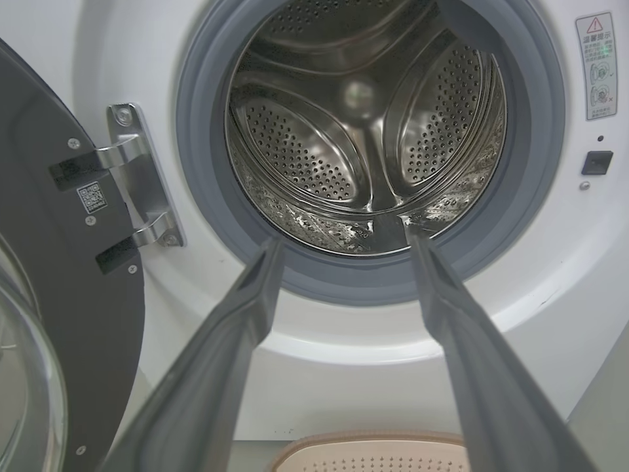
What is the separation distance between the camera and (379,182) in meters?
0.707

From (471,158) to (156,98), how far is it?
0.566 metres

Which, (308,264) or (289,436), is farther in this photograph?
(289,436)

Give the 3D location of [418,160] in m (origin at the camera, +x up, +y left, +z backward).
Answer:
(0.163, -0.223, -0.673)

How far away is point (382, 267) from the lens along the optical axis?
16.18 inches

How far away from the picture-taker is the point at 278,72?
612mm

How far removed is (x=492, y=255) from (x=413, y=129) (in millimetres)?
399

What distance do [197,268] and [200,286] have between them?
1.00 inches

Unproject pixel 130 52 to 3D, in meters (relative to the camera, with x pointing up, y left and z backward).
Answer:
(0.145, 0.145, -0.263)

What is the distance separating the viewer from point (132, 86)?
277 mm

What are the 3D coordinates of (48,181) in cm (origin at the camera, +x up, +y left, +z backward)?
(3.7, 18.2, -23.7)

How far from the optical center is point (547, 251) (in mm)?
313

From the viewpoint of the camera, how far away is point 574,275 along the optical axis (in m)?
0.304

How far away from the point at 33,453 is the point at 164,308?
0.180m

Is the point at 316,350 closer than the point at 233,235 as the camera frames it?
No

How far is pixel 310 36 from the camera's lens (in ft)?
1.840

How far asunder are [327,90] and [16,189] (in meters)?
0.509

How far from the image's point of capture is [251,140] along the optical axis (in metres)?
0.703

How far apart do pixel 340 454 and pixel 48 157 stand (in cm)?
44.9

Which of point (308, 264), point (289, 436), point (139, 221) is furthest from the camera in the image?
point (289, 436)

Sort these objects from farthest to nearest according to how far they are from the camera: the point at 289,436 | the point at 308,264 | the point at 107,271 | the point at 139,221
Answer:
the point at 289,436 → the point at 308,264 → the point at 139,221 → the point at 107,271

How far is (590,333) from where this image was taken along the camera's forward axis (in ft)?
1.127

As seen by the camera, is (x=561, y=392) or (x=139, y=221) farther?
(x=561, y=392)
